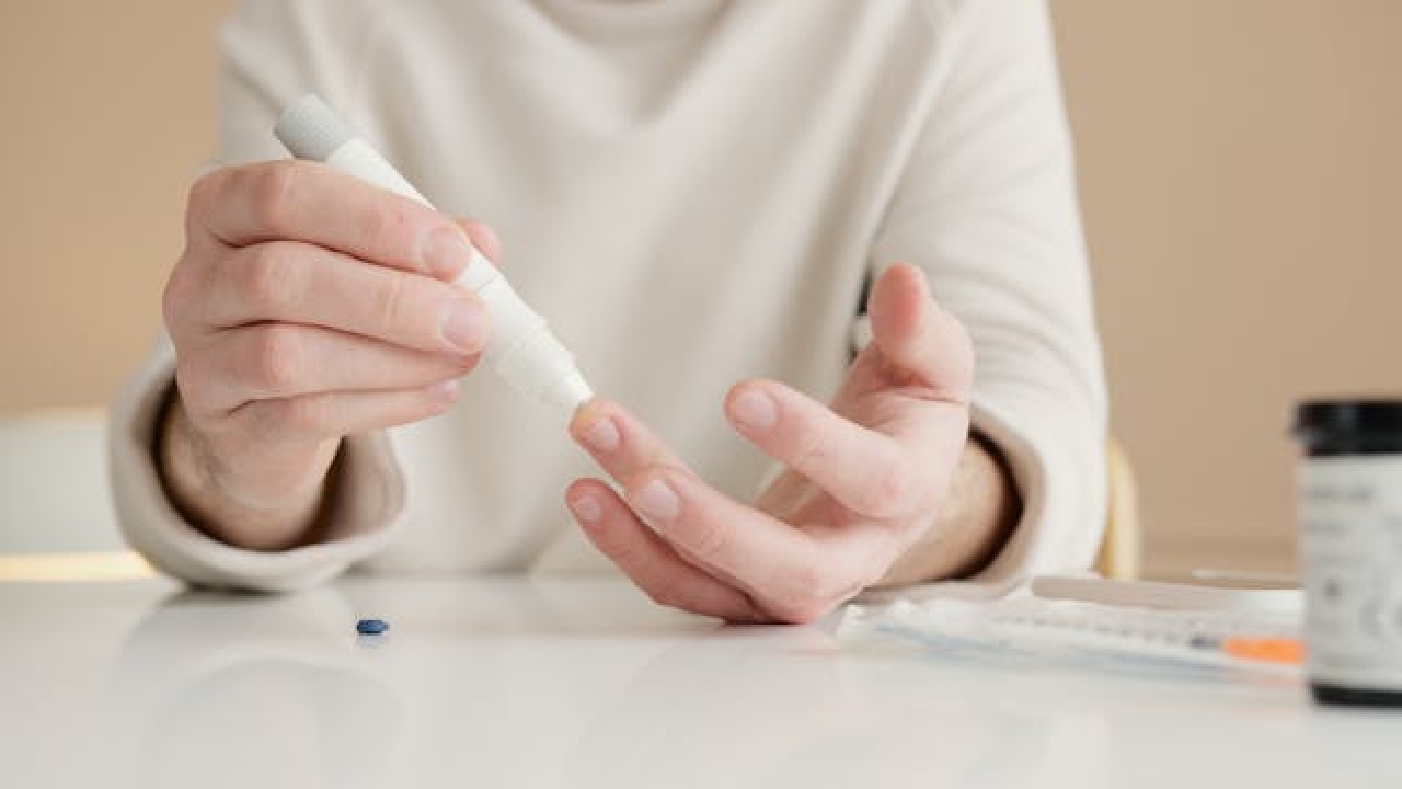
Q1. I'm curious how long the white lancing device at x=480, y=277 is. In inches, please. Just the number.
A1. 4.2

